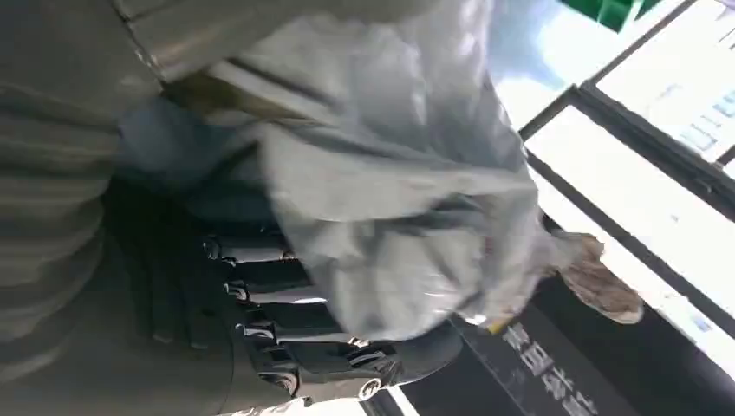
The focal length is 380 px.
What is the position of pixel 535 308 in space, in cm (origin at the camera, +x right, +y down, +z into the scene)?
(10.7, 6.3, 24.0)

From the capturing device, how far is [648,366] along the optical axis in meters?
0.213

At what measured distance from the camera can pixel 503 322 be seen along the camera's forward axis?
24.2cm

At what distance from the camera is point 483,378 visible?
0.773ft

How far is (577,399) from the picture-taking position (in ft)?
0.715

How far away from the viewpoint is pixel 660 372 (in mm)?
211

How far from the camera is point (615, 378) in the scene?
8.50 inches

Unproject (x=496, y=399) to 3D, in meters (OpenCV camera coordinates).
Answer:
(0.079, 0.117, 0.230)

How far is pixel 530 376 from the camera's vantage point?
22.8 centimetres

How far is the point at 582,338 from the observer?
8.93 inches

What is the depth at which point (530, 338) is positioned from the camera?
0.235 meters

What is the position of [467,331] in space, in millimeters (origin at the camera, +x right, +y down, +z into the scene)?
(65, 80, 247)
